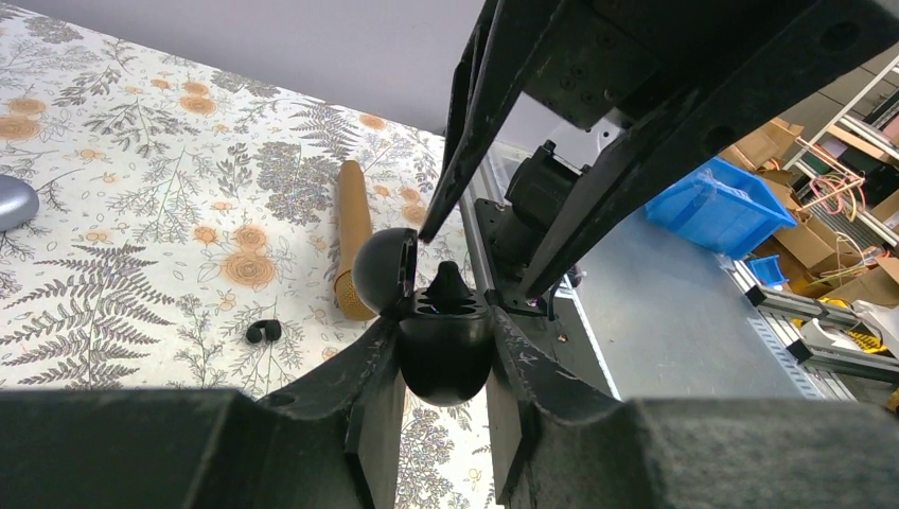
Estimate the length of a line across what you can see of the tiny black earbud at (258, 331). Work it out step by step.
Real span ≈ 2.7 cm
Opposite edges: (246, 333), (281, 329)
Span in the image = sqrt((281 - 246)^2 + (333 - 329)^2) = 35 px
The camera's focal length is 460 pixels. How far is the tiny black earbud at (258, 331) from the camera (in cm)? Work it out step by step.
Depth = focal length * real span / span in the image = 460 * 2.7 / 35 = 35.5 cm
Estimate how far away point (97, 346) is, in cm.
31.7
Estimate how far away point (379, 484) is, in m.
0.085
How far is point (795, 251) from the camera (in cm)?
303.2
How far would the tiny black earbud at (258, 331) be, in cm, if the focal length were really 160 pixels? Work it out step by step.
Depth = focal length * real span / span in the image = 160 * 2.7 / 35 = 12.3 cm
